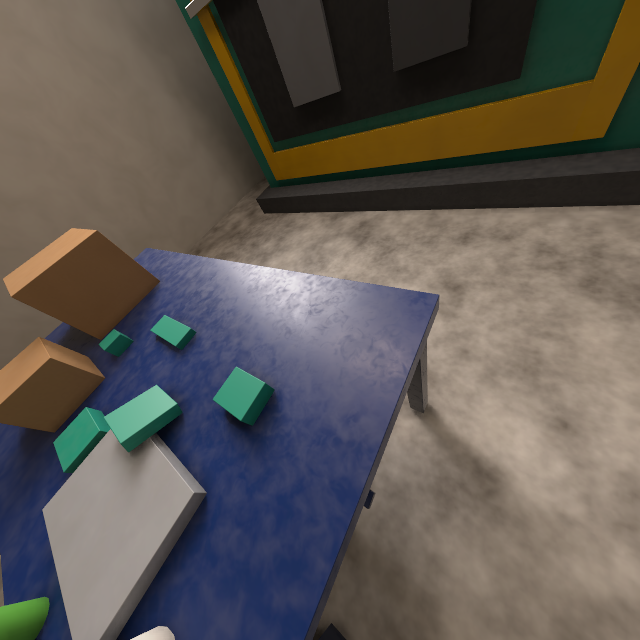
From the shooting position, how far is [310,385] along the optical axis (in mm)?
587

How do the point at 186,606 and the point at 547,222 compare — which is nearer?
the point at 186,606

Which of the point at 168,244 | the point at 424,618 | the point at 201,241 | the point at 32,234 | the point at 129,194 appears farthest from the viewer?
the point at 201,241

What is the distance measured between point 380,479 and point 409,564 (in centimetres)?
29.3

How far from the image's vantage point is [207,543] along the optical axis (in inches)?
18.42

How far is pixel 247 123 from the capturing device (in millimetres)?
2629

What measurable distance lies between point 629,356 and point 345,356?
56.16 inches

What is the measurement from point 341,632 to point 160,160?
4.448m

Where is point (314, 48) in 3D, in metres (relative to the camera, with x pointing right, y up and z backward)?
(-0.041, 2.045, -1.769)

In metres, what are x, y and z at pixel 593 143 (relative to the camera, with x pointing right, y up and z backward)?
(1.770, 1.142, -1.521)

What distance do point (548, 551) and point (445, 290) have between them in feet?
4.209

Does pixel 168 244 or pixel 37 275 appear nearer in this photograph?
pixel 37 275

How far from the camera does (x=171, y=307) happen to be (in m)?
1.050

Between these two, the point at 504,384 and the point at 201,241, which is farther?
the point at 201,241

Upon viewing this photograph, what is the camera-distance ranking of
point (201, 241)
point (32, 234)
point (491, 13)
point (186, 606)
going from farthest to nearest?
point (201, 241)
point (32, 234)
point (491, 13)
point (186, 606)

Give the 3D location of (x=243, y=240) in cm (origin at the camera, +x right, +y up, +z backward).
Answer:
(-101.5, 105.4, -311.6)

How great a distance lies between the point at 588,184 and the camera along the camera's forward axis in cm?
150.3

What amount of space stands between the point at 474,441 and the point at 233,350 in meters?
1.149

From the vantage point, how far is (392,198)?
87.82 inches

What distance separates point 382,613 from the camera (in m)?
0.895

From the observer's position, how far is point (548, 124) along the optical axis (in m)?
1.530

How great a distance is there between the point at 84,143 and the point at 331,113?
2623 mm

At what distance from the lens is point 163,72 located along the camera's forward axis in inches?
112.60
